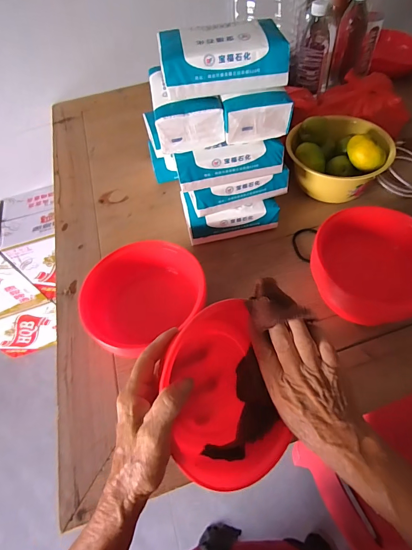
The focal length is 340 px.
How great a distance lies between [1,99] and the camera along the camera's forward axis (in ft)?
3.31

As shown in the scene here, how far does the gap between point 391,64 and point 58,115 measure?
2.926ft

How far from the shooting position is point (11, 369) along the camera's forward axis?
1435 mm

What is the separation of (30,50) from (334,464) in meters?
1.27

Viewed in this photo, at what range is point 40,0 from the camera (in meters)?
1.00

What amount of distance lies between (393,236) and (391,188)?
8.37 inches

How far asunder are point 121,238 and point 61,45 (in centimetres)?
82.4

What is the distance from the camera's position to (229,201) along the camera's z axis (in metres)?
0.54

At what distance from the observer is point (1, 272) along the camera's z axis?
1.09 meters

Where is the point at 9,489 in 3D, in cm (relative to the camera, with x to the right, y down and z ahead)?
(-67.9, 74.1, 125.5)

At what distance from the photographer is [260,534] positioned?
1102 millimetres

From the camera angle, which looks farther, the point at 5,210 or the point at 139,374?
the point at 5,210

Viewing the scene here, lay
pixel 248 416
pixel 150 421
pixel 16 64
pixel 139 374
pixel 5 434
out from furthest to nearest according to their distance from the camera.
pixel 5 434 → pixel 16 64 → pixel 248 416 → pixel 139 374 → pixel 150 421

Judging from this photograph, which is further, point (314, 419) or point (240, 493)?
point (240, 493)

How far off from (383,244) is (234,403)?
0.30 metres

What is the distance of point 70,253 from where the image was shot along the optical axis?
623mm

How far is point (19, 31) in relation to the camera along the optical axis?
0.98 metres

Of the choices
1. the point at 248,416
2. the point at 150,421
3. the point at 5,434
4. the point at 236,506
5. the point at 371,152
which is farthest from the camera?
the point at 5,434

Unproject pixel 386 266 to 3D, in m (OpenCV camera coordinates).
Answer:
(0.255, -0.012, 0.464)

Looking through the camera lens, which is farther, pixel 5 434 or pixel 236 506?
pixel 5 434

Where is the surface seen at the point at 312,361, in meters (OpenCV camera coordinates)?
(0.104, 0.083, 0.329)

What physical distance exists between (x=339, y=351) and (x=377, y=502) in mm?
214

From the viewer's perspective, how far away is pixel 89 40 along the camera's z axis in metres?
1.06
